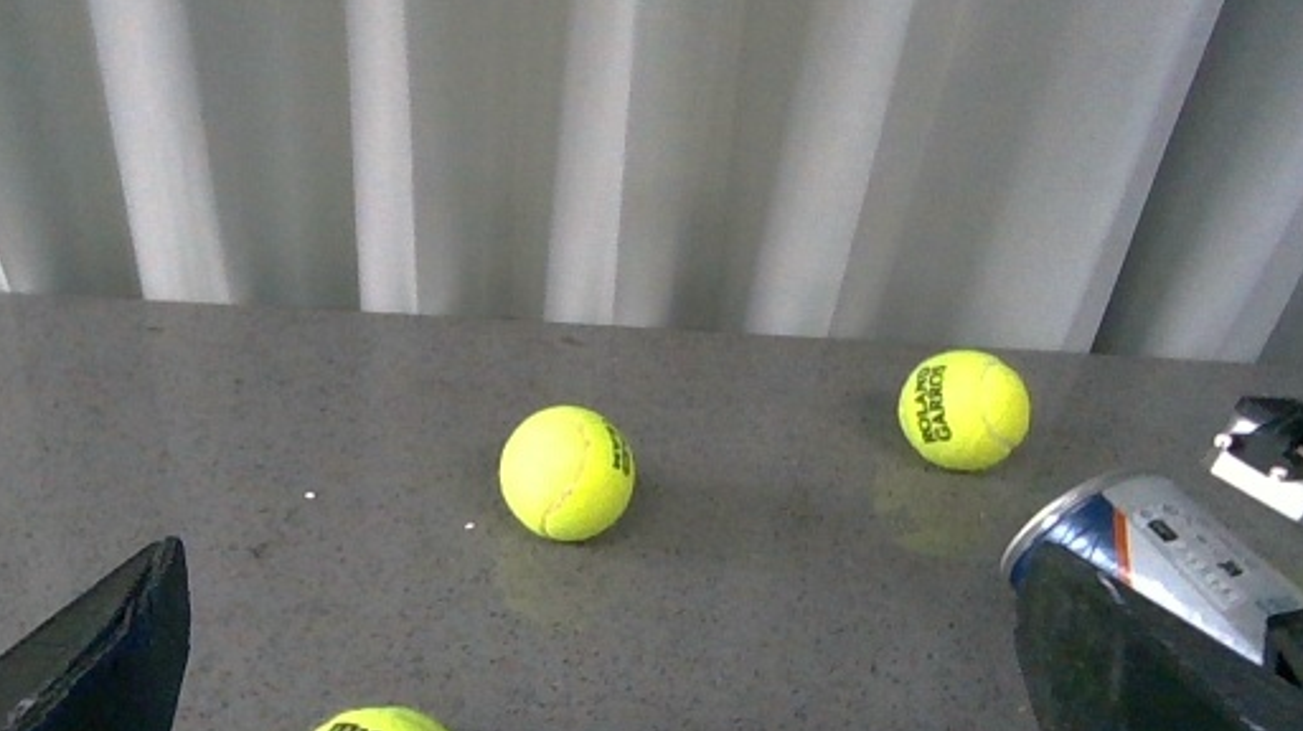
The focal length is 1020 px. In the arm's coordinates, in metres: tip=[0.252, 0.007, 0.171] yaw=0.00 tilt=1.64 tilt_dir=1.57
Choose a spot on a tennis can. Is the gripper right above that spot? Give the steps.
Tennis can: at (1151, 529)
Where the gripper would land: below the image
Offset right in the image ≈ 0.246 m
Offset up in the image ≈ 0.236 m
Image right, in the arm's axes = (cos(yaw), sin(yaw)) = (cos(0.00), sin(0.00)) = (1.000, 0.000)
Image up, in the arm's axes = (-sin(yaw), cos(yaw)) = (0.000, 1.000)
Move = offset right · image right + offset up · image up = 0.246 · (1.000, 0.000) + 0.236 · (0.000, 1.000) = (0.246, 0.236) m
New position = tip + move = (0.252, 0.007) + (0.246, 0.236) = (0.498, 0.243) m
Length of the move = √(0.246² + 0.236²) = 0.341 m
Lined up (within 0.02 m)? 0.341 ≥ 0.02, so no
